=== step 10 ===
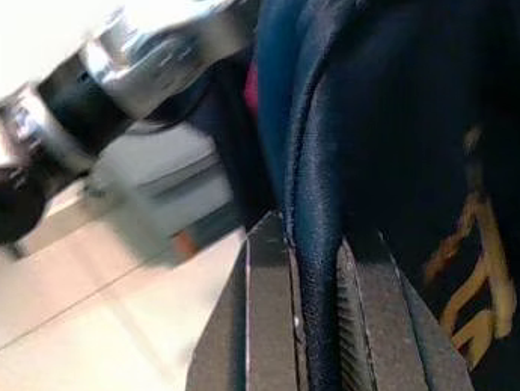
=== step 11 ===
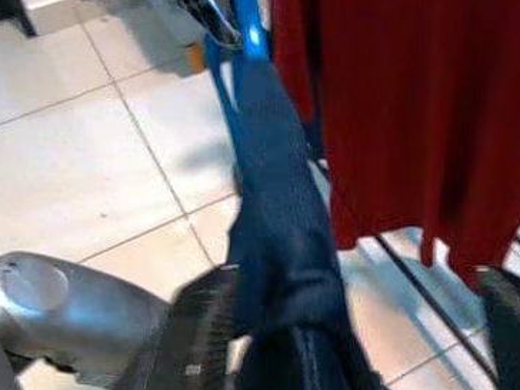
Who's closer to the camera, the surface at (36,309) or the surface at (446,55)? surface at (36,309)
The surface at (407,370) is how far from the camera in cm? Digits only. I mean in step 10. 7.2
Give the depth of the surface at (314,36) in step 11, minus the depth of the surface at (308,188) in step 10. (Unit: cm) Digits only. 55.7
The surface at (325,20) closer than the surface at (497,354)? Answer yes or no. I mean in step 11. No.
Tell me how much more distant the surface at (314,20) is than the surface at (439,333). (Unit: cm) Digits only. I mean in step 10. 2.8
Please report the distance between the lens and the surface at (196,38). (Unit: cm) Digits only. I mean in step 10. 33.5
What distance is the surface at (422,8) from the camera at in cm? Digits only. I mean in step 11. 56.5
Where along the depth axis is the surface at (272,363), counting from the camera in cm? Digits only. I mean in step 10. 7.2
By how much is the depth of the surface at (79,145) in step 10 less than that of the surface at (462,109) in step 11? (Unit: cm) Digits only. 25.1
